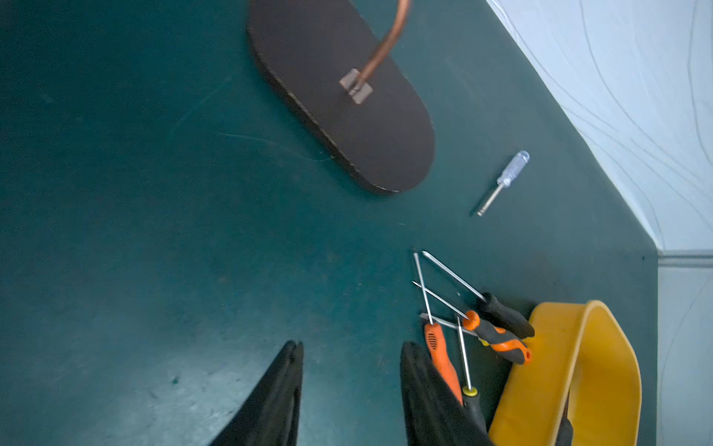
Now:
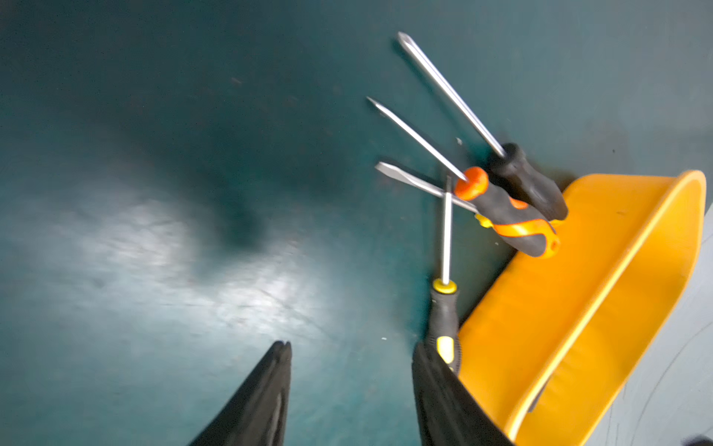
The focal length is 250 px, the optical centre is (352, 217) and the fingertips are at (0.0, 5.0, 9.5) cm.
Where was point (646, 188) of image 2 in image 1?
[572, 312]
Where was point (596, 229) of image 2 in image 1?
[552, 342]
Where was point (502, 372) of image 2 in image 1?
out of view
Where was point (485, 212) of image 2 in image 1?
[483, 336]
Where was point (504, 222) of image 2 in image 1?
[495, 342]
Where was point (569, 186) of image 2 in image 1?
[531, 313]
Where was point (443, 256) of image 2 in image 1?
[465, 368]
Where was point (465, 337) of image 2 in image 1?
[493, 435]
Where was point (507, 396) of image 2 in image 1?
out of view
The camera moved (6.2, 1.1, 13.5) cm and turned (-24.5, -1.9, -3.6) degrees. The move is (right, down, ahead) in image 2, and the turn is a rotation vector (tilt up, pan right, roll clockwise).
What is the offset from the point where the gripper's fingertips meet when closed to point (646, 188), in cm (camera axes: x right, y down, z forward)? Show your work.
In image 1: (572, 312)
Lens distortion: small
Corrected for the turn = (572, 312) rotated by (24.5, 1.9, 3.6) degrees = (567, 215)
Shift in x = 567 - 646 = -79 px
Pixels from centre = 567 - 352 = 215 px
Depth = (focal length · move right - pixels from centre · move ahead) / shift = (250 · 6.2 - 215 · 13.5) / (-79) = (1550 - 2902.5) / (-79) = -1352.5 / (-79) = 17.1 cm
Right of the camera ≈ 20.2 cm
Down from the camera ≈ -1.8 cm
From the fingertips = (right, down, depth) - fingertips = (20.2, -1.8, 17.1) - (0.0, 5.0, 9.5) = (20.2, -6.8, 7.6) cm
Between the fingers? no
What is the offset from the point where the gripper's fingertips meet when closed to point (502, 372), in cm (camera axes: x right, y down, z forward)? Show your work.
In image 1: out of view, so can't triangulate
Depth ≈ 16.8 cm
Right of the camera ≈ 10.1 cm
Down from the camera ≈ 9.8 cm
From the fingertips = (right, down, depth) - fingertips = (10.1, 9.8, 16.8) - (0.0, 5.0, 9.5) = (10.1, 4.8, 7.3) cm
Between the fingers? no
